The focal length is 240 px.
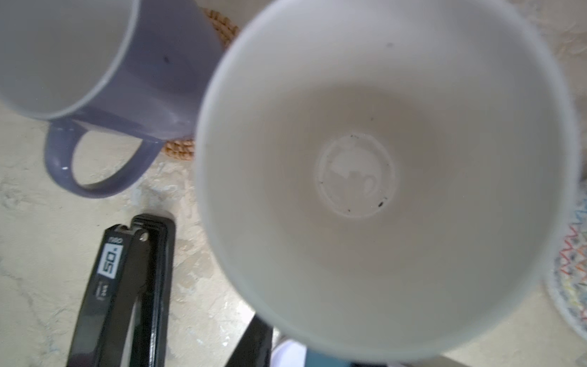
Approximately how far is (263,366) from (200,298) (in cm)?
13.1

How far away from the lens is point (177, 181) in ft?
0.641

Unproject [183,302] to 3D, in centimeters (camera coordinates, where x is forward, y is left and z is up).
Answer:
(19.5, 8.7, -8.9)

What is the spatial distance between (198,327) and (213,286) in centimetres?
3.4

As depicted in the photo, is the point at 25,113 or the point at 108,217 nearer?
the point at 25,113

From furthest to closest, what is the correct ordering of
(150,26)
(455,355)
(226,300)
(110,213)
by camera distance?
(110,213) > (226,300) > (455,355) > (150,26)

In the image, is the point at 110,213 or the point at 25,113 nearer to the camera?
the point at 25,113

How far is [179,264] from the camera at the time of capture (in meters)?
0.196

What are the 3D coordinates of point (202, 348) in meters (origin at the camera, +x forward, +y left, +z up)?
(0.191, 0.071, -0.121)

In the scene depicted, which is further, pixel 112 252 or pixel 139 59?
pixel 112 252

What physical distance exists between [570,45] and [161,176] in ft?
0.940

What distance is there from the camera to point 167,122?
0.135 meters

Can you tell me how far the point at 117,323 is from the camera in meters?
0.162

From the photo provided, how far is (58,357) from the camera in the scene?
0.227 metres

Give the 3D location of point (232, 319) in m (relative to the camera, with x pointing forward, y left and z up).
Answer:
(0.185, 0.046, -0.097)

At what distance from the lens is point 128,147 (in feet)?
0.679

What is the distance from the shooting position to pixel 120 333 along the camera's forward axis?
0.542 ft

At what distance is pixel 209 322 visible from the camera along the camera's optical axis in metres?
0.190

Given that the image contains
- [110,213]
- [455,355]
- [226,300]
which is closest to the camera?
[455,355]

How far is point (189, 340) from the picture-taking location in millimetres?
194

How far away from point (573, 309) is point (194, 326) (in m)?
0.248

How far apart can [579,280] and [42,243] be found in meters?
0.403

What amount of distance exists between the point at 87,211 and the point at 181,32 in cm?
18.8
